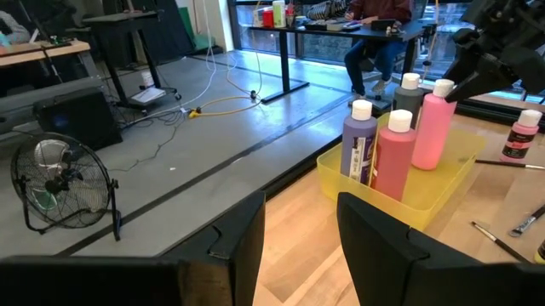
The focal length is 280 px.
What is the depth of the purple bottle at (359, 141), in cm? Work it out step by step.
True span: about 4.4 cm
Edges: (342, 139), (373, 143)
Span in pixels = sqrt((373 - 342)^2 + (143 - 139)^2) = 31 px
Distance from the camera = focal length * true span / span in pixels = 280 * 4.4 / 31 = 39.7 cm
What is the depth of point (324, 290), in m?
0.34
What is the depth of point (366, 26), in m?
2.10
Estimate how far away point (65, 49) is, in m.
2.21
